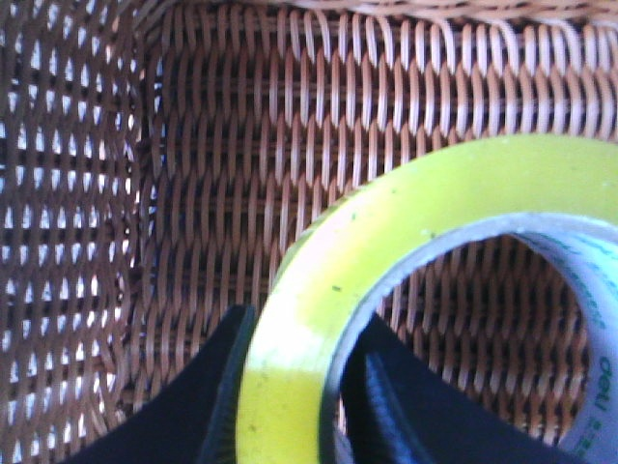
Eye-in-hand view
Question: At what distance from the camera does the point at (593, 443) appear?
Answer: 114 millimeters

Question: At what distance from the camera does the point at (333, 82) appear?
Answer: 171 millimeters

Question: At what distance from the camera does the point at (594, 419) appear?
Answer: 117 millimeters

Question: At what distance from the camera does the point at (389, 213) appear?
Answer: 80 millimeters

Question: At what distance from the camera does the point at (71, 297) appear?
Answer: 153 millimeters

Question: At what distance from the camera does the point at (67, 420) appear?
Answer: 152 millimeters

